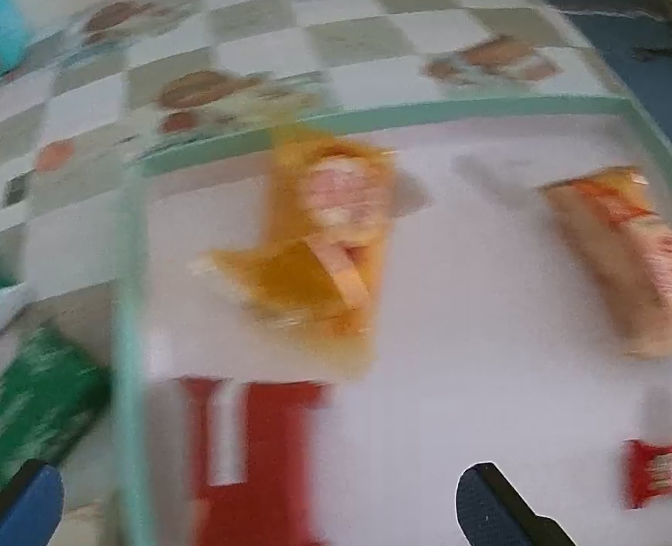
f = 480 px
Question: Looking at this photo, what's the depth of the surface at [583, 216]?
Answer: 20.2 centimeters

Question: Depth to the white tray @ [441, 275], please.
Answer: 21.6 centimeters

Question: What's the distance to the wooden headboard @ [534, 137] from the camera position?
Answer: not visible

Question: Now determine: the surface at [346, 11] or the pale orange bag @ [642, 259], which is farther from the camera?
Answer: the surface at [346, 11]

